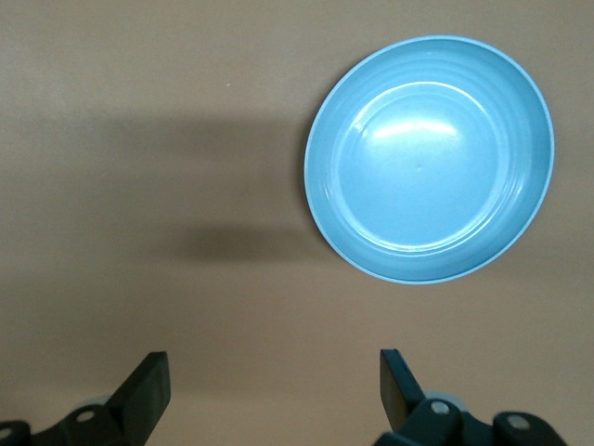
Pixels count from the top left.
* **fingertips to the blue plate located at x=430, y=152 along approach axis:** 146 mm
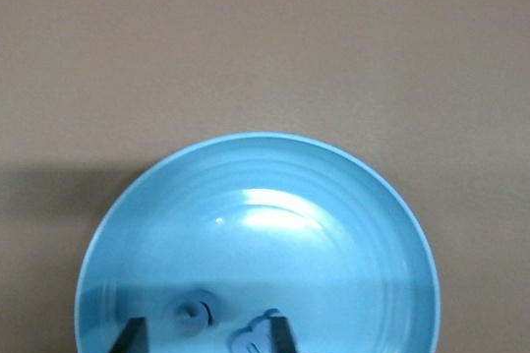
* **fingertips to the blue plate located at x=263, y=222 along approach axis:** 60 mm
